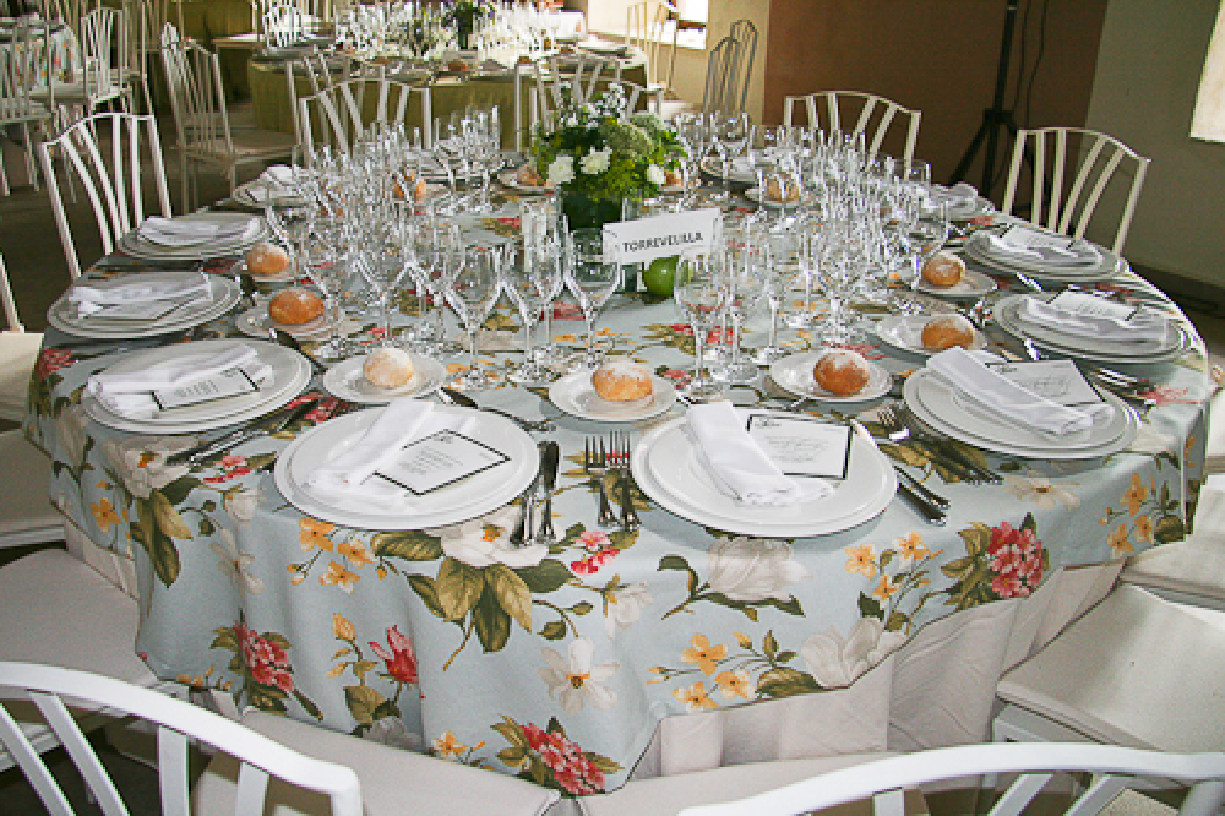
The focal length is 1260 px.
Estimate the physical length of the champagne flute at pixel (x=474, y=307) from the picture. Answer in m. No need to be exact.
0.2 meters
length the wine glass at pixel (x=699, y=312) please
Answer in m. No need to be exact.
0.2 meters
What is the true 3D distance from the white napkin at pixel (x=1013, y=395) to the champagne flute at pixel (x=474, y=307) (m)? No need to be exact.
0.7 meters
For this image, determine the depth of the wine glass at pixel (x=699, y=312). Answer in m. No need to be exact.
1.7 meters
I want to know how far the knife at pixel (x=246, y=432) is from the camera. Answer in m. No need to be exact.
1.6 meters
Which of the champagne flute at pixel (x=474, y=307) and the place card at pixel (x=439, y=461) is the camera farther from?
the champagne flute
